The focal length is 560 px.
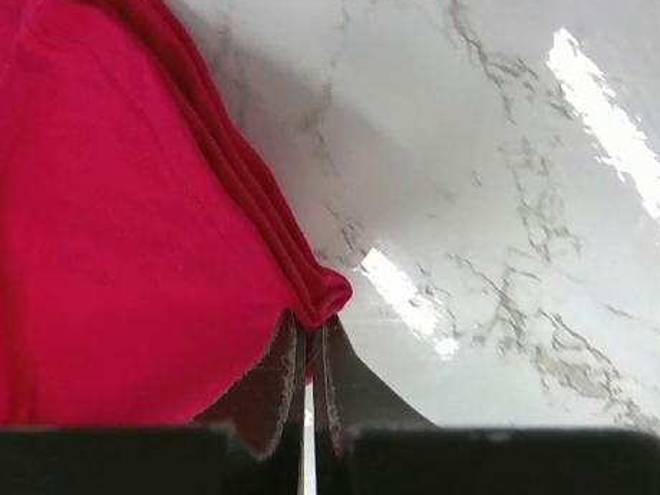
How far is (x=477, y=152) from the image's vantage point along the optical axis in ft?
0.512

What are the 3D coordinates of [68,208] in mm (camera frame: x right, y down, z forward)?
(-87, -13, 184)

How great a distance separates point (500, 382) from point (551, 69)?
9.9 cm

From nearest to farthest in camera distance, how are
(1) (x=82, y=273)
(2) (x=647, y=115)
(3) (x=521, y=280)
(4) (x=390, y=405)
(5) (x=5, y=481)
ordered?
(5) (x=5, y=481) < (4) (x=390, y=405) < (2) (x=647, y=115) < (3) (x=521, y=280) < (1) (x=82, y=273)

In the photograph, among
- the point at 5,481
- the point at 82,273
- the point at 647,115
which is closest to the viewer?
the point at 5,481

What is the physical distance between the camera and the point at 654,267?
15.7 centimetres

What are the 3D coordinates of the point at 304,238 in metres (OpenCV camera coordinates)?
(-0.008, -0.003, 0.171)

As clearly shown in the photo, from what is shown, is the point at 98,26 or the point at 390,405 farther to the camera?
the point at 98,26

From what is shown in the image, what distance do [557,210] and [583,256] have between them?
16mm

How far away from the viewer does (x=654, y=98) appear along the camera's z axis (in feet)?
0.458

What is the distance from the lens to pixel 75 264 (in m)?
0.189

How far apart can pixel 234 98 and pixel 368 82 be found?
4.1cm

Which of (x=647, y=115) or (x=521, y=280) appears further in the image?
(x=521, y=280)

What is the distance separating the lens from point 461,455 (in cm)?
3.3

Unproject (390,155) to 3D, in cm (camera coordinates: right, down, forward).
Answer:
(1.8, -2.7, 16.3)

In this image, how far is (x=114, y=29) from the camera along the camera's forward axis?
15.6cm

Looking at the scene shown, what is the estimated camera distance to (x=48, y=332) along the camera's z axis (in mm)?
200

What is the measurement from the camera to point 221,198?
0.538ft

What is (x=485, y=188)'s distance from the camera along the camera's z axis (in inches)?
6.28

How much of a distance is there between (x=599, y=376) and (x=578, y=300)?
0.028 meters

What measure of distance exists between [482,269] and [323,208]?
0.052 metres

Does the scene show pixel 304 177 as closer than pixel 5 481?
No

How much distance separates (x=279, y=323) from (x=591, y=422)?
0.384 ft
